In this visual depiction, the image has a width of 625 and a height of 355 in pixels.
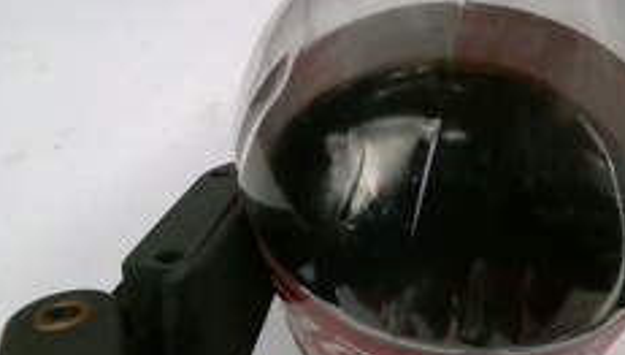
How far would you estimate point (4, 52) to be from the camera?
0.295 metres

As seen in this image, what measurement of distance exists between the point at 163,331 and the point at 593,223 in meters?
0.056

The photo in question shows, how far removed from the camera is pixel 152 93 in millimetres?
274

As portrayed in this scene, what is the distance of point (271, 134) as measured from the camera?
82 mm

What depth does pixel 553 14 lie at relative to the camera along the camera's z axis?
6.7 centimetres

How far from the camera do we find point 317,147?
0.077 metres

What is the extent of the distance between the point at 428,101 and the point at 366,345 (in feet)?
0.107

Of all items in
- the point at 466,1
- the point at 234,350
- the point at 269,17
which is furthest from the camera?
the point at 269,17

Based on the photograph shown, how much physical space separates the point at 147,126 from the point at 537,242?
0.219m

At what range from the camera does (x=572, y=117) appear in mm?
68

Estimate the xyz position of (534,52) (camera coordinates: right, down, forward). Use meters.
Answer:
(0.027, -0.015, 0.068)

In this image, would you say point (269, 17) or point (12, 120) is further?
point (269, 17)

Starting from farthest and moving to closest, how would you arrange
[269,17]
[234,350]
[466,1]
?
1. [269,17]
2. [234,350]
3. [466,1]

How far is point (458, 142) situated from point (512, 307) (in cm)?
2.2

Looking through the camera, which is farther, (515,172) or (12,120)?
(12,120)

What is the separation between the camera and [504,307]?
0.070m

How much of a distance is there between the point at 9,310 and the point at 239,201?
0.159m

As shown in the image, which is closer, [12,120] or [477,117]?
[477,117]

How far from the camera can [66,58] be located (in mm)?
290

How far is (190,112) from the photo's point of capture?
0.874 ft

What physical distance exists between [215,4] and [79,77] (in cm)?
7.3

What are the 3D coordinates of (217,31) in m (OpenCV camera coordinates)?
(-0.044, -0.070, 0.295)

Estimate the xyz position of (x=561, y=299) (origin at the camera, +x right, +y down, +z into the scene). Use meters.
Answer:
(0.031, 0.015, 0.069)
